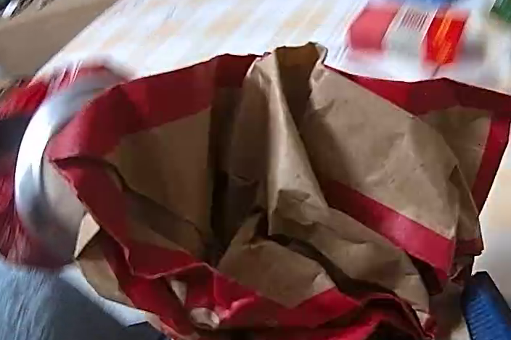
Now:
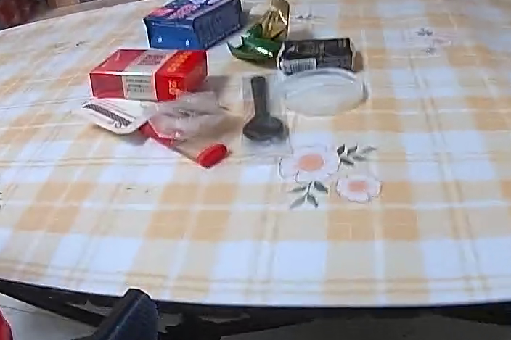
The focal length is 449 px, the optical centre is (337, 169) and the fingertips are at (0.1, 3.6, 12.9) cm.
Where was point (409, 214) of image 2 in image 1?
out of view
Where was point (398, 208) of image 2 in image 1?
out of view
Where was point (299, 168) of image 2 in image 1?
out of view
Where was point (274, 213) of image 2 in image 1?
out of view
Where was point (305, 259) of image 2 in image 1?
out of view
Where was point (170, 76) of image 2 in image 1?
[440, 44]
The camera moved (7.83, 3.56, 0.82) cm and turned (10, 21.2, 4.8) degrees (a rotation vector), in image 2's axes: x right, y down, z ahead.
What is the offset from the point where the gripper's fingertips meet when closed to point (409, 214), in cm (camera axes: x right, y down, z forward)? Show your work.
In image 1: out of view, so can't triangulate
Depth ~ 25.0 cm
Right of the camera = (x - centre x) * depth / focal length = (409 - 337) * 25.0 / 449 = 4.0 cm
Down from the camera = (y - centre y) * depth / focal length = (214 - 169) * 25.0 / 449 = 2.5 cm
From the fingertips = (right, down, depth) - fingertips = (4.0, 2.5, 25.0) - (0.1, 3.6, 12.9) = (3.9, -1.1, 12.1) cm
Between the fingers? no
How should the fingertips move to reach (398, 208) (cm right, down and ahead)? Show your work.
In image 1: out of view, so can't triangulate
Depth ~ 25.3 cm
Right of the camera = (x - centre x) * depth / focal length = (398 - 337) * 25.3 / 449 = 3.4 cm
Down from the camera = (y - centre y) * depth / focal length = (208 - 169) * 25.3 / 449 = 2.2 cm
From the fingertips = (right, down, depth) - fingertips = (3.4, 2.2, 25.3) - (0.1, 3.6, 12.9) = (3.3, -1.4, 12.4) cm
Between the fingers? no
